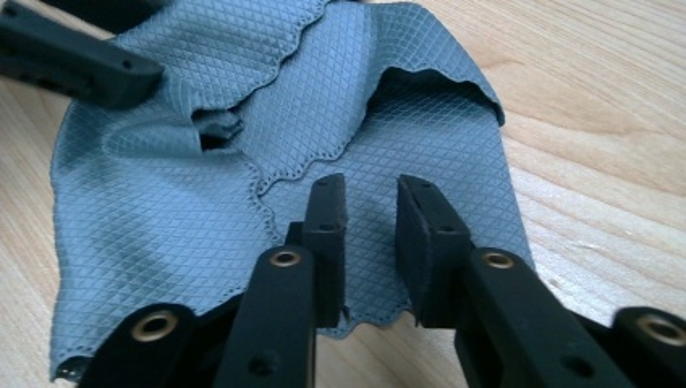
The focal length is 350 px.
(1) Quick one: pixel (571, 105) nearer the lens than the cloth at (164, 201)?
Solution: No
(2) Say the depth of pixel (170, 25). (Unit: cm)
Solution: 11.0
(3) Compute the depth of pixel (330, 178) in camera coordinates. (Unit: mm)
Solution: 94
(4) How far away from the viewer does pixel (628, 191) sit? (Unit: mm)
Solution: 115
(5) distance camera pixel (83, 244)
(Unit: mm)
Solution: 92
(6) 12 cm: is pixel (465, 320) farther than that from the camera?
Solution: No
